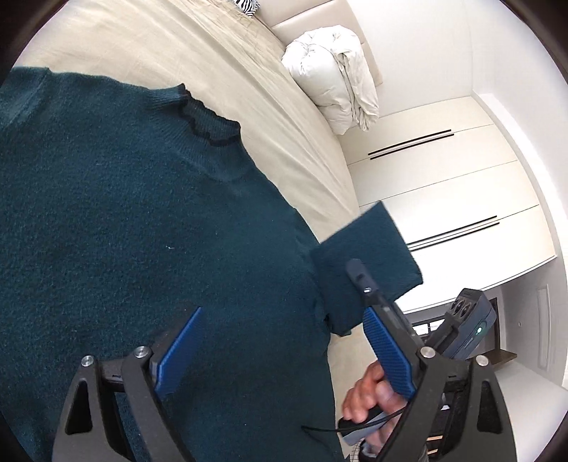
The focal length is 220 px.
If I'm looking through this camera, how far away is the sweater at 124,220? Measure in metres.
Its depth is about 0.122 metres.
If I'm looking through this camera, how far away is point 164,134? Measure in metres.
Its depth is about 0.166 metres.
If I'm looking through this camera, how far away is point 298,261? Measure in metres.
Its depth is about 0.328 metres.
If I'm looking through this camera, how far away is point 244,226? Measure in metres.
Its depth is about 0.247 metres.
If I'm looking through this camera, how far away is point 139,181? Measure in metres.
Its depth is about 0.138 metres.
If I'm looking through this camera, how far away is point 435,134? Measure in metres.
Its depth is about 1.665 metres.
